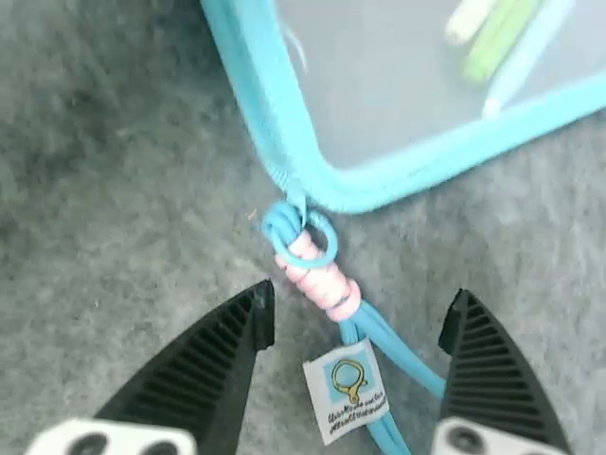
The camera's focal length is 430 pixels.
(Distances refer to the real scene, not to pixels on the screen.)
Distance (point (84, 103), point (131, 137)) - 1.7 centimetres.
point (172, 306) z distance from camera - 14.7 centimetres.
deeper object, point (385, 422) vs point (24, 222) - Point (385, 422).
